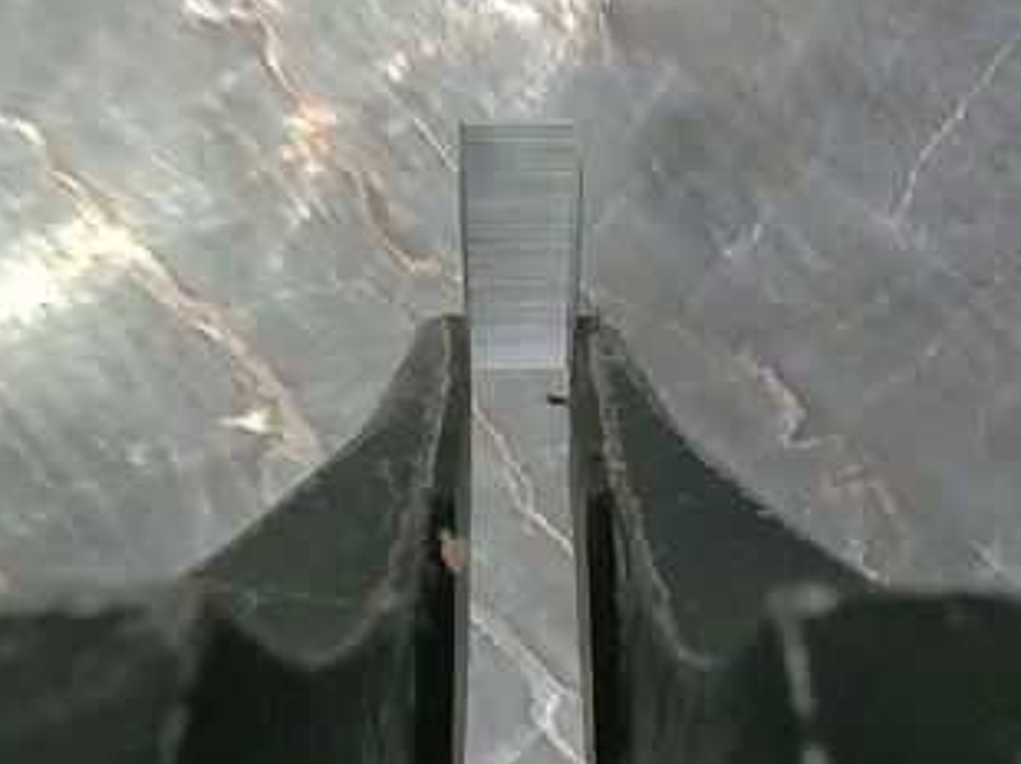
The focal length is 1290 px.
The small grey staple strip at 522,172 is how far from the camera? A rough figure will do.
Roughly 13 centimetres
